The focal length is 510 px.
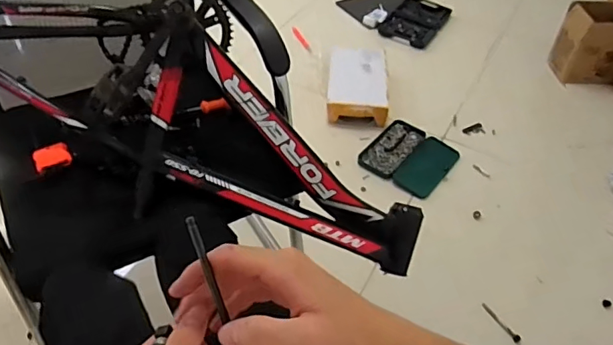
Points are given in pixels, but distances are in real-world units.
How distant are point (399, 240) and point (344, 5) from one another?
1.573 metres

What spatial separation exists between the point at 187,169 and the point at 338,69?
1030 mm

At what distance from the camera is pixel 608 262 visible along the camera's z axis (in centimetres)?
135.5

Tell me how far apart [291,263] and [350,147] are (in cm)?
124.7

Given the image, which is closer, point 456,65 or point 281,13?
point 456,65

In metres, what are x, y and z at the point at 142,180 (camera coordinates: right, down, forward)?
(-0.264, 0.012, 0.826)

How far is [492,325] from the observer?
3.961 feet

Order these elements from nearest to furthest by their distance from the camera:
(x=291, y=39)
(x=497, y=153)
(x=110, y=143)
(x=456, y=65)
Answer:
(x=110, y=143), (x=497, y=153), (x=456, y=65), (x=291, y=39)

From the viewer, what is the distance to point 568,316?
1.255 meters

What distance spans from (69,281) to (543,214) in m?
1.260

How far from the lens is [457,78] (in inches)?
69.66

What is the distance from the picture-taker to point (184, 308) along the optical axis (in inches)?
13.96

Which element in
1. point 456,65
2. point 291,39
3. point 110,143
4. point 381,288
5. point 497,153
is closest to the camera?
point 110,143

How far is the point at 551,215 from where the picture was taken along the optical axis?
57.28 inches

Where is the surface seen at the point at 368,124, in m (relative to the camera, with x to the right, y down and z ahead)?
(0.196, -0.152, 1.630)

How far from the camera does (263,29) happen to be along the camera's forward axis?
2.828 ft

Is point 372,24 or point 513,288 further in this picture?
point 372,24

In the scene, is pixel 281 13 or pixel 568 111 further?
pixel 281 13

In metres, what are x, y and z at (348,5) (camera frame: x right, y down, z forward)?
(0.180, -0.722, 2.213)

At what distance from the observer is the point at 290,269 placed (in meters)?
0.325

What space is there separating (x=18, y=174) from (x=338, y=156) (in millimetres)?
907

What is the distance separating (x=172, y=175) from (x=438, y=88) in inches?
45.78

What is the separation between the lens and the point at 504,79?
180.2 cm
